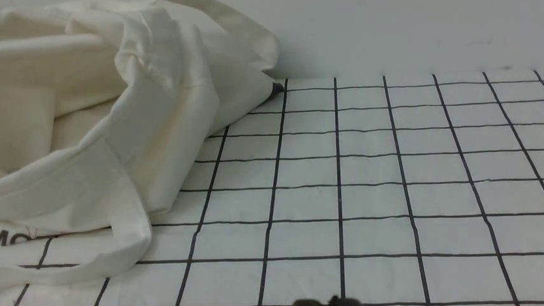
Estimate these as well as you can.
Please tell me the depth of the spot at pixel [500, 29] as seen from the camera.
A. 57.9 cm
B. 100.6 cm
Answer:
A. 57.9 cm
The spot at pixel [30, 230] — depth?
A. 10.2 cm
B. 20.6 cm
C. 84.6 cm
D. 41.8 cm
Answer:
D. 41.8 cm
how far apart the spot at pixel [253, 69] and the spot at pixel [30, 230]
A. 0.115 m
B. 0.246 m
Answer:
B. 0.246 m
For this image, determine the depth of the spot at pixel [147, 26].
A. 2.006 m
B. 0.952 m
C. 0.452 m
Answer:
C. 0.452 m
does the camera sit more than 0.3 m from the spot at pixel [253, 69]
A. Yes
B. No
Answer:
A. Yes
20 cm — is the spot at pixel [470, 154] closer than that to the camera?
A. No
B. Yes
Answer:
A. No
